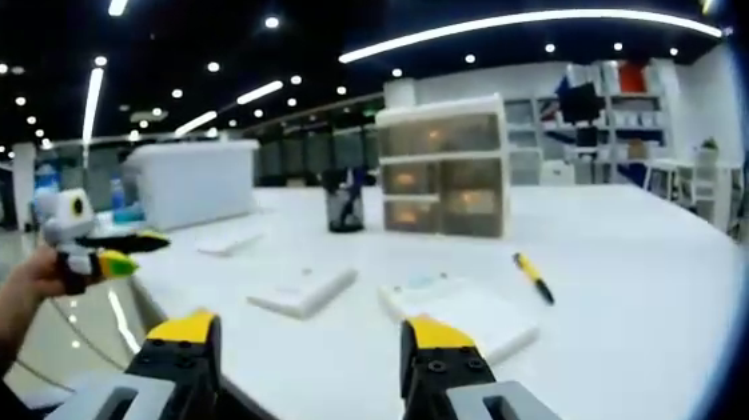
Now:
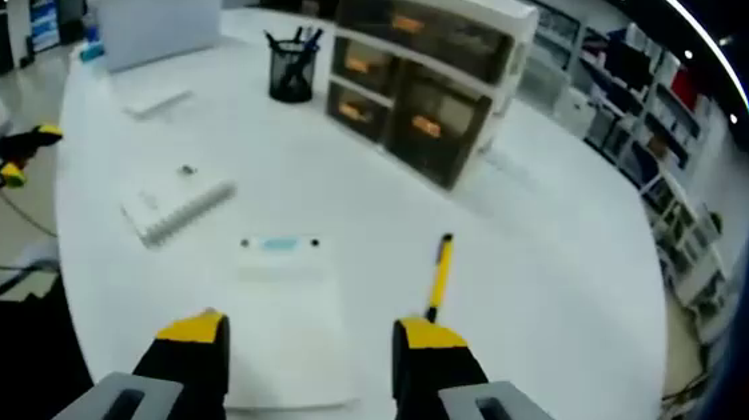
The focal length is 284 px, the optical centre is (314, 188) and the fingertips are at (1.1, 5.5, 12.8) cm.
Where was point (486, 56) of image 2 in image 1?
[486, 133]
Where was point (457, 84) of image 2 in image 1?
[475, 160]
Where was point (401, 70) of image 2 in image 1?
[437, 168]
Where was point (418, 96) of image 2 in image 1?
[453, 182]
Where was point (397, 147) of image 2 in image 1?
[450, 228]
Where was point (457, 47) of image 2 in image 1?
[466, 136]
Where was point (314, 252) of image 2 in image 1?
[447, 280]
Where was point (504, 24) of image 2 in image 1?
[487, 107]
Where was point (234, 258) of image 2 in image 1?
[392, 299]
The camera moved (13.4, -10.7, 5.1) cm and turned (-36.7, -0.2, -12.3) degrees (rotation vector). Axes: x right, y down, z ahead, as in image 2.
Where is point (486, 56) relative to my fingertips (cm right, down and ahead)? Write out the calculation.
In image 1: (486, 133)
Lens distortion: too large to triangulate
Depth ≈ 21.3 cm
Right of the camera ≈ 16.5 cm
Down from the camera ≈ -12.6 cm
From the fingertips = (right, down, depth) − fingertips = (16.5, -12.6, 21.3) − (1.1, 5.5, 12.8) = (15.4, -18.1, 8.5) cm
Between the fingers? no
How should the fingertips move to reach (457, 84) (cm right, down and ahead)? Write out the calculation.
In image 1: (475, 160)
Lens distortion: too large to triangulate
Depth ≈ 25.1 cm
Right of the camera ≈ 14.7 cm
Down from the camera ≈ -10.7 cm
From the fingertips = (right, down, depth) − fingertips = (14.7, -10.7, 25.1) − (1.1, 5.5, 12.8) = (13.6, -16.2, 12.3) cm
Between the fingers? no
